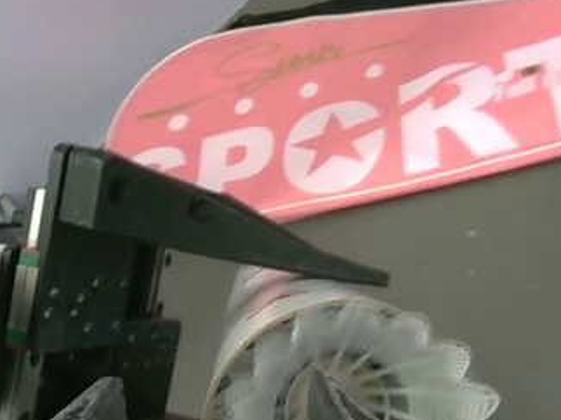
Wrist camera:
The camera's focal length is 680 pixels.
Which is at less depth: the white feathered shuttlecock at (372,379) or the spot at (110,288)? Depth-wise, of the white feathered shuttlecock at (372,379) and the spot at (110,288), the nearer is the white feathered shuttlecock at (372,379).
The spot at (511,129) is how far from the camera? The spot at (511,129) is at a depth of 0.541m.
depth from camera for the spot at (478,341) Looking through the camera, the spot at (478,341) is about 0.478m away.
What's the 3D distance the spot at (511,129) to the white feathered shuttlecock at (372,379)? The straight-line distance between the spot at (511,129) and the white feathered shuttlecock at (372,379) is 0.415m.
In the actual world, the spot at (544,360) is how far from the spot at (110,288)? The real-world distance between the spot at (544,360) and the spot at (110,288) is approximately 0.337m.
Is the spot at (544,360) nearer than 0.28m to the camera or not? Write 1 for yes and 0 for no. 0
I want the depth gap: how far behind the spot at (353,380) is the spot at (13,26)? The extra depth of the spot at (13,26) over the spot at (353,380) is 0.542m.
